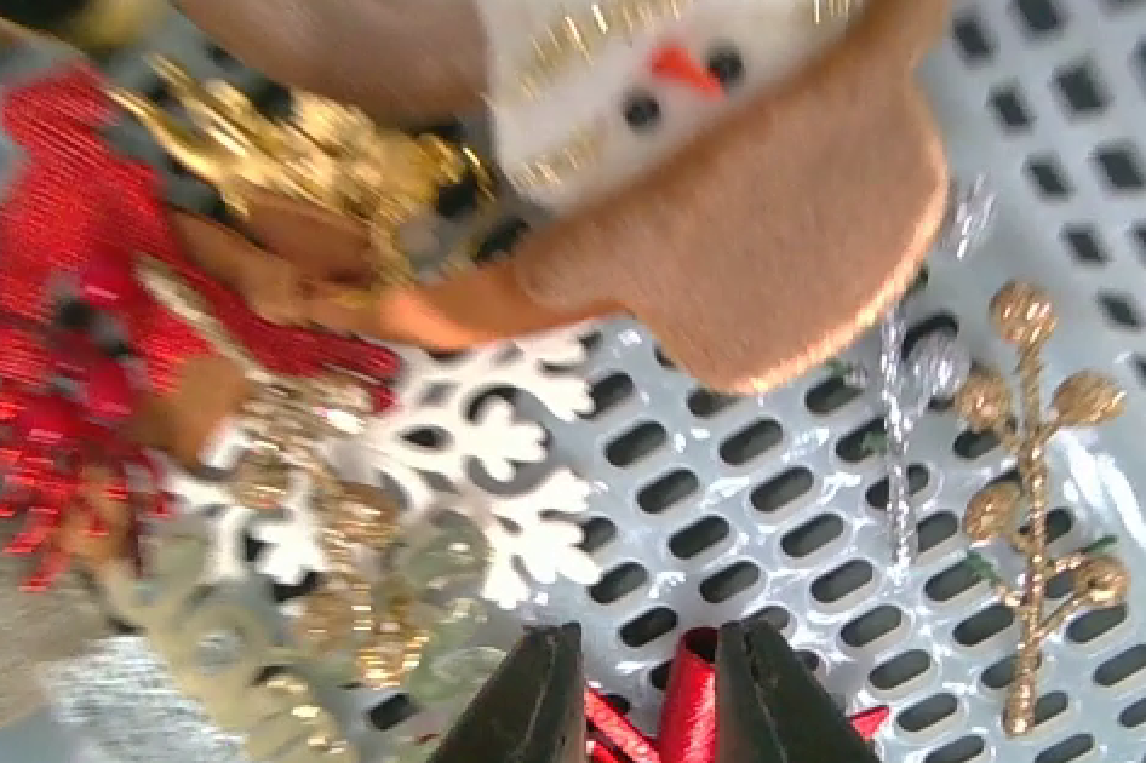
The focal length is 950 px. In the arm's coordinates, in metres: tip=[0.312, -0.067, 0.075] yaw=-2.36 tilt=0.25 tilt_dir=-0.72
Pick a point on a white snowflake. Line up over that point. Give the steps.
White snowflake: pixel (493, 461)
Going straight down, the gripper lands at: (654, 474)
Error right in the image: about -0.026 m
Error up in the image: about 0.003 m
Image right, in the arm's axes = (cos(yaw), sin(yaw)) = (cos(-2.36), sin(-2.36)) = (-0.710, -0.704)
Image up, in the arm's axes = (-sin(yaw), cos(yaw)) = (0.704, -0.710)
Move = error right * image right + error up * image up = -0.026 * (-0.710, -0.704) + 0.003 * (0.704, -0.710) = (0.021, 0.016) m
New position = tip + move = (0.312, -0.067) + (0.021, 0.016) = (0.333, -0.051) m
Distance to move = sqrt(0.021^2 + 0.016^2) = 0.026 m
Lined up already (within 0.02 m)? 0.026 >= 0.02, so no
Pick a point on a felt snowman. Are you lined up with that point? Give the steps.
Felt snowman: pixel (682, 73)
Going straight down, the gripper lands at: (654, 474)
Error right in the image: about 0.004 m
Error up in the image: about 0.061 m
Image right, in the arm's axes = (cos(yaw), sin(yaw)) = (cos(-2.36), sin(-2.36)) = (-0.710, -0.704)
Image up, in the arm's axes = (-sin(yaw), cos(yaw)) = (0.704, -0.710)
Move = error right * image right + error up * image up = 0.004 * (-0.710, -0.704) + 0.061 * (0.704, -0.710) = (0.040, -0.046) m
New position = tip + move = (0.312, -0.067) + (0.040, -0.046) = (0.352, -0.113) m
Distance to move = sqrt(0.040^2 + (-0.046)^2) = 0.061 m
Lined up (within 0.02 m)? 0.061 >= 0.02, so no
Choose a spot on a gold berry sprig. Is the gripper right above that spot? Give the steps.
Gold berry sprig: pixel (1033, 485)
Going straight down, the gripper lands at: (654, 474)
Error right in the image: about 0.056 m
Error up in the image: about 0.002 m
Image right, in the arm's axes = (cos(yaw), sin(yaw)) = (cos(-2.36), sin(-2.36)) = (-0.710, -0.704)
Image up, in the arm's axes = (-sin(yaw), cos(yaw)) = (0.704, -0.710)
Move = error right * image right + error up * image up = 0.056 * (-0.710, -0.704) + 0.002 * (0.704, -0.710) = (-0.038, -0.041) m
New position = tip + move = (0.312, -0.067) + (-0.038, -0.041) = (0.274, -0.108) m
Distance to move = sqrt((-0.038)^2 + (-0.041)^2) = 0.056 m
Lined up (within 0.02 m)? 0.056 >= 0.02, so no
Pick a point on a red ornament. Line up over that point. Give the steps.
Red ornament: pixel (689, 703)
Going straight down, the gripper lands at: (654, 474)
Error right in the image: about 0.005 m
Error up in the image: about -0.035 m
Image right, in the arm's axes = (cos(yaw), sin(yaw)) = (cos(-2.36), sin(-2.36)) = (-0.710, -0.704)
Image up, in the arm's axes = (-sin(yaw), cos(yaw)) = (0.704, -0.710)
Move = error right * image right + error up * image up = 0.005 * (-0.710, -0.704) + (-0.035) * (0.704, -0.710) = (-0.028, 0.021) m
New position = tip + move = (0.312, -0.067) + (-0.028, 0.021) = (0.284, -0.046) m
Distance to move = sqrt((-0.028)^2 + 0.021^2) = 0.035 m
Lined up already (within 0.02 m)? 0.035 >= 0.02, so no
